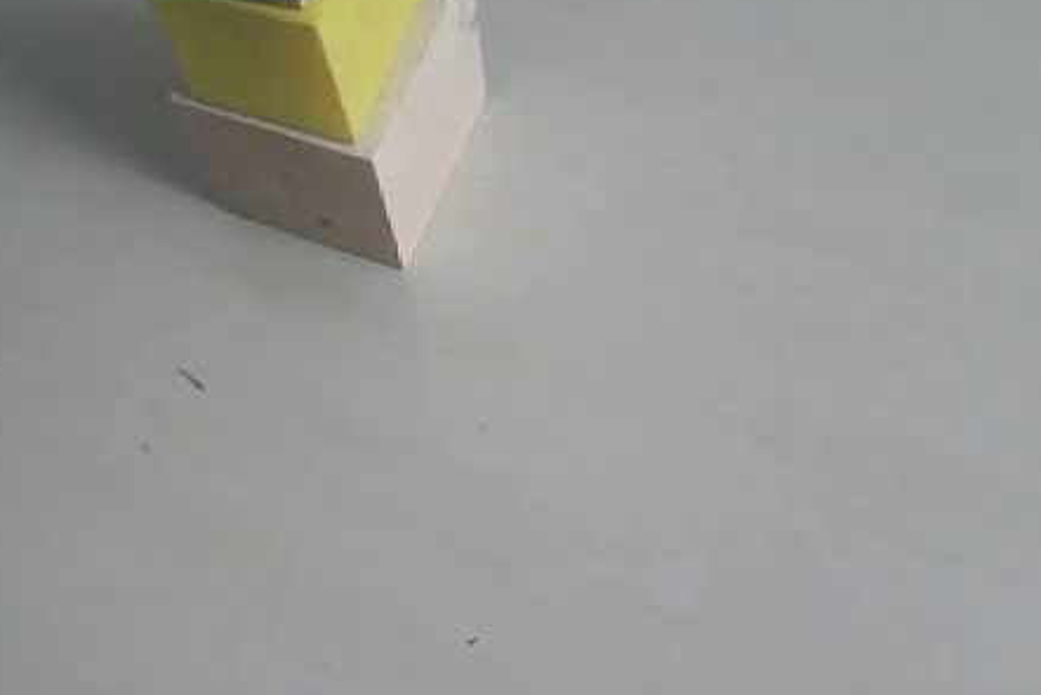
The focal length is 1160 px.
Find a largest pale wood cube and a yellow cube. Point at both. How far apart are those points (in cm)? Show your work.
Largest pale wood cube: pixel (363, 199), depth: about 40.5 cm
Yellow cube: pixel (304, 69), depth: about 34.8 cm
Gap in the image plane: about 3.0 cm
Depth gap = 40.5 - 34.8 = 5.7 cm
Straight-line distance = sqrt(gap in the image plane^2 + depth gap^2) = sqrt(3.0^2 + 5.7^2) = 6.4 cm
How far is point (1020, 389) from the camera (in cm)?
39.3
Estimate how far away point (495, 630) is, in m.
0.40
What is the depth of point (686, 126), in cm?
44.4
